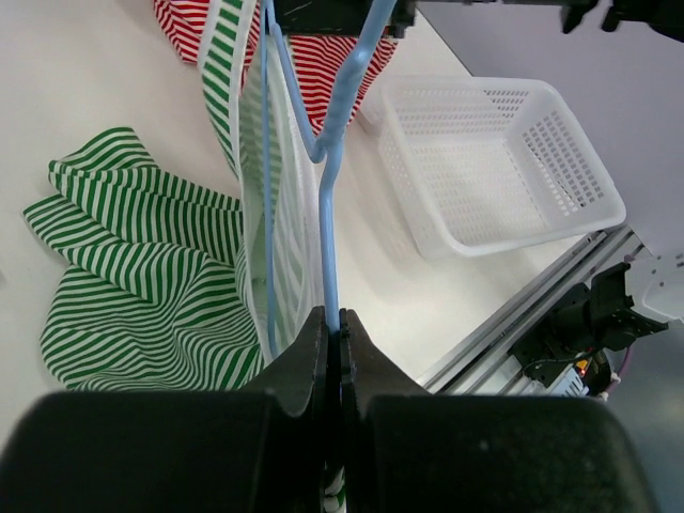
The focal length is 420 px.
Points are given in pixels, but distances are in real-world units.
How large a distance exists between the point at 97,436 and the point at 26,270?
472 millimetres

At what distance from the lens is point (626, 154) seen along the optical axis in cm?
72.3

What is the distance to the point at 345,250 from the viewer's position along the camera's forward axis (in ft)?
1.767

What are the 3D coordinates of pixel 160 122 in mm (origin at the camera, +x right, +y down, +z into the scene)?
(-229, -173, 518)

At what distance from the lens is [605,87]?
0.703m

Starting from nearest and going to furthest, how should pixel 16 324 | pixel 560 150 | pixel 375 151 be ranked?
1. pixel 16 324
2. pixel 375 151
3. pixel 560 150

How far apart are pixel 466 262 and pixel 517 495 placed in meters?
0.598

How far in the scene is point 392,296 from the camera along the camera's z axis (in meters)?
0.537

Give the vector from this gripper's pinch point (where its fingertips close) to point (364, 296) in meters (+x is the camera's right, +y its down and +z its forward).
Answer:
(0.029, 0.026, 0.373)

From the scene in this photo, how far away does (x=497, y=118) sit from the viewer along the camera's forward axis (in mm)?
696

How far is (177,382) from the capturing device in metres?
0.404

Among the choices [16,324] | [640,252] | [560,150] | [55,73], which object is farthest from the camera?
[640,252]

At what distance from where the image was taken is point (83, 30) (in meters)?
0.531

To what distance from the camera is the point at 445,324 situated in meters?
0.548

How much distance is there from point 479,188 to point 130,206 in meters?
0.505

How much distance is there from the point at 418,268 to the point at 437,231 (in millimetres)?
103

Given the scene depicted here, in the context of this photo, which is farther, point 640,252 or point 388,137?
point 640,252

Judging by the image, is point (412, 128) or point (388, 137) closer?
point (388, 137)

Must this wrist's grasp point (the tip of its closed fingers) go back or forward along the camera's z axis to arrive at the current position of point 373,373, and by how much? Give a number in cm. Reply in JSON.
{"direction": "back", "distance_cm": 6.4}

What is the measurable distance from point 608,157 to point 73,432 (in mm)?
897

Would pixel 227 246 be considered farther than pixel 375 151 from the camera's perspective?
No

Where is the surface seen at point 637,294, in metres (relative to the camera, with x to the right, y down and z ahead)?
(0.330, 0.038, 0.463)

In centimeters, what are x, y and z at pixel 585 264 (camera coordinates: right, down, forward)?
(40.3, 0.7, 69.0)

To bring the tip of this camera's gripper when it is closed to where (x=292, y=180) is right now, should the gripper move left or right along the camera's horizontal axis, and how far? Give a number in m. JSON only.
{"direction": "left", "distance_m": 0.023}

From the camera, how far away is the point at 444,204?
0.630m

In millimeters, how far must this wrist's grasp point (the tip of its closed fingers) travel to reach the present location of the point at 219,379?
302

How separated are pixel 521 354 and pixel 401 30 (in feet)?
1.482
